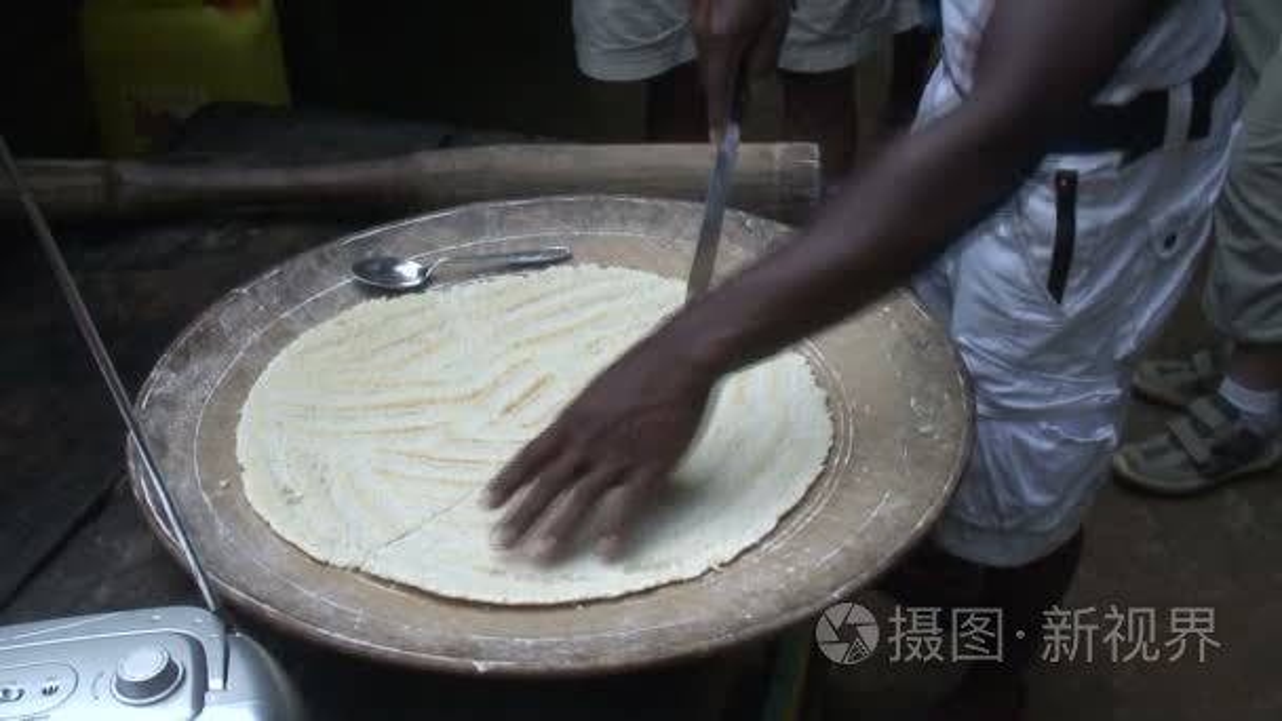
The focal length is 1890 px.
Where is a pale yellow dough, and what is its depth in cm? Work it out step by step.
Position in the image: (473, 401)
Endpoints: (237, 435), (831, 439)
Apparent span = sqrt((831 - 237)^2 + (439 - 435)^2) = 594 px
Real span ≈ 45.9 cm
Distance = focal length * real span / apparent span = 1890 * 45.9 / 594 = 146.0 cm
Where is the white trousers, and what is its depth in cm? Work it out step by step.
Position in the image: (1063, 321)
Endpoints: (975, 561), (1181, 89)
Apparent span = sqrt((1181 - 975)^2 + (561 - 89)^2) = 515 px
Real span ≈ 43.2 cm
Distance = focal length * real span / apparent span = 1890 * 43.2 / 515 = 158.5 cm
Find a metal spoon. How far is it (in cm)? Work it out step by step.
Position in the image: (422, 273)
Endpoints: (353, 275), (572, 254)
Apparent span = sqrt((572 - 353)^2 + (275 - 254)^2) = 220 px
Real span ≈ 18.8 cm
Distance = focal length * real span / apparent span = 1890 * 18.8 / 220 = 161.5 cm
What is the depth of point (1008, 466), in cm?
163.2
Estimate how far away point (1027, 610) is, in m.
1.776
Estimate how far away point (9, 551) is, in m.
1.448
